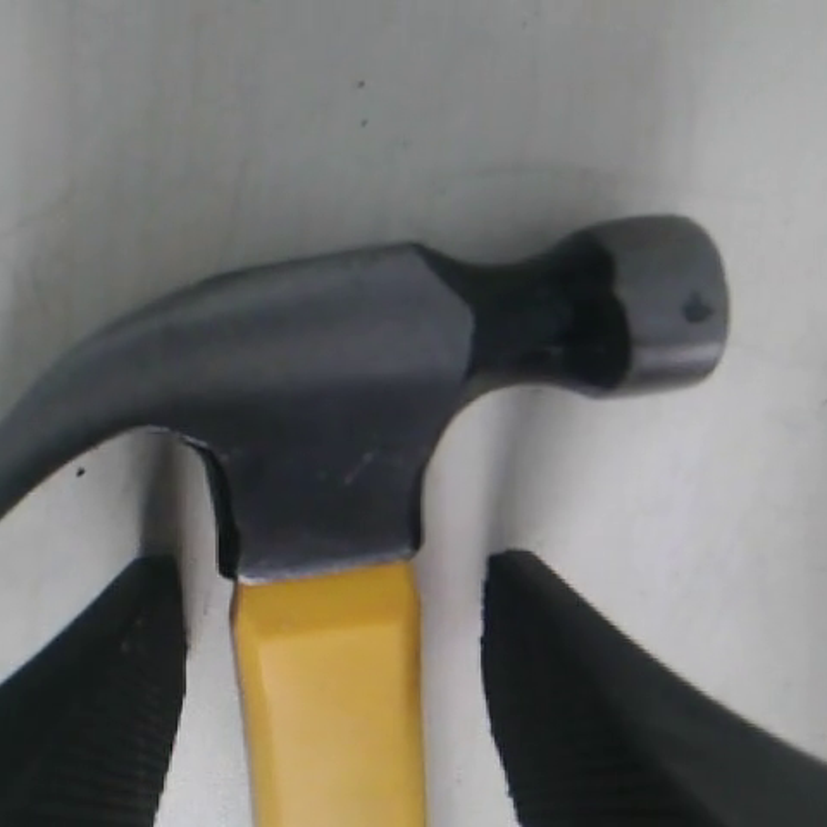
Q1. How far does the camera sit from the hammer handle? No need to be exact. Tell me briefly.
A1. About 106 millimetres from the camera.

